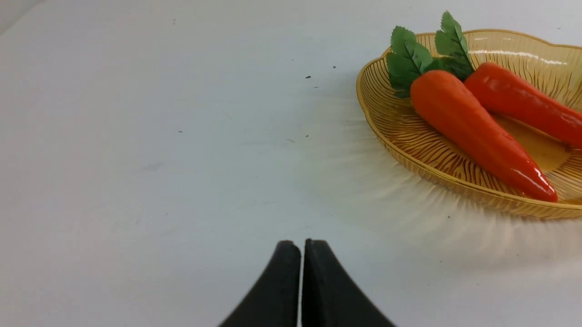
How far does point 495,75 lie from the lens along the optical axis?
0.34 m

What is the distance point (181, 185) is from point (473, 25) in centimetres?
43.1

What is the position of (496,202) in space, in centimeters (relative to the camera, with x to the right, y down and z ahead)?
(13.2, 2.2, 26.8)

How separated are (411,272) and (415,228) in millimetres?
36

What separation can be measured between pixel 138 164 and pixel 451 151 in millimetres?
250

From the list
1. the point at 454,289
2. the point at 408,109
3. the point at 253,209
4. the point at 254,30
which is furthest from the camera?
the point at 254,30

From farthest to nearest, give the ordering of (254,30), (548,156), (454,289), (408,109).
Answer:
(254,30)
(408,109)
(548,156)
(454,289)

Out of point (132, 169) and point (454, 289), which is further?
point (132, 169)

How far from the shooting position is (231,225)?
0.912ft

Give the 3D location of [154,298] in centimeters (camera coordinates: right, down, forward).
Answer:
(-8.0, 7.5, 23.7)

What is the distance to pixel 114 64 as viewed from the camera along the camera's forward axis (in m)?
0.45

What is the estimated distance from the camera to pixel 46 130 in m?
0.36

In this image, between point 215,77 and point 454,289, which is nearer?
point 454,289

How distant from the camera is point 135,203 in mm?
293

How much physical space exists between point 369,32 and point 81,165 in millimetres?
364

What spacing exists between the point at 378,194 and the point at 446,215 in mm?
48

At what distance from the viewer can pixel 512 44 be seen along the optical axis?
39.8 centimetres

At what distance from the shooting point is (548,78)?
383 millimetres

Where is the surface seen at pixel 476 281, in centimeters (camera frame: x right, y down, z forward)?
(10.9, 6.7, 24.6)

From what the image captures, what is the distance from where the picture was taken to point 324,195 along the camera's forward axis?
29.9 centimetres

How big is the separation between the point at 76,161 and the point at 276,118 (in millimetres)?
168

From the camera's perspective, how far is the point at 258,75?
0.43 metres
